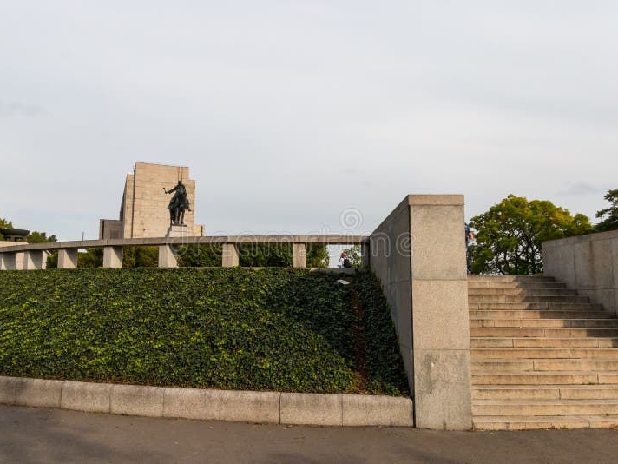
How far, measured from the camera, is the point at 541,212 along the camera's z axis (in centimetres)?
3791

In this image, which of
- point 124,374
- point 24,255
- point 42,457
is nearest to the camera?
point 42,457

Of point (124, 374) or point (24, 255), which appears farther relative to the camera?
point (24, 255)

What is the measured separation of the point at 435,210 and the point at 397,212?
944 millimetres

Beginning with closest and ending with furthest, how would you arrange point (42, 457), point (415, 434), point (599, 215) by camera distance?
point (42, 457), point (415, 434), point (599, 215)

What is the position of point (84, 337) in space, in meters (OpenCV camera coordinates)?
(-4.30, 2.02, 8.85)

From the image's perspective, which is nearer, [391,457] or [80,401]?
[391,457]

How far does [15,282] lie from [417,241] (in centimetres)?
1138

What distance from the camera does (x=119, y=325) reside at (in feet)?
29.9

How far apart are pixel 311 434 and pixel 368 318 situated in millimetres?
3111

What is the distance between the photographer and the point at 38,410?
291 inches

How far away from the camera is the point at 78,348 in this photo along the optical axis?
849 cm

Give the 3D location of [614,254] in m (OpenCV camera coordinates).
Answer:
(6.43, 0.47, 10.02)

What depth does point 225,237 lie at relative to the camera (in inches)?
494

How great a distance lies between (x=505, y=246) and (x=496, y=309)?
30.4 m

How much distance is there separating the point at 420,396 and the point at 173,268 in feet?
24.8

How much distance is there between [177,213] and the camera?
25755 mm

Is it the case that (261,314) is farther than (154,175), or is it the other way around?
(154,175)

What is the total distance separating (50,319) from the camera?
387 inches

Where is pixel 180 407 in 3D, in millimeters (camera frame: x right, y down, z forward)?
(-1924, 2641, 6967)

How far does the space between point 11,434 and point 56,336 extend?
3069 millimetres

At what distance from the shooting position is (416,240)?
7.19 meters

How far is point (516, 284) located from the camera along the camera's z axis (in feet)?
35.9
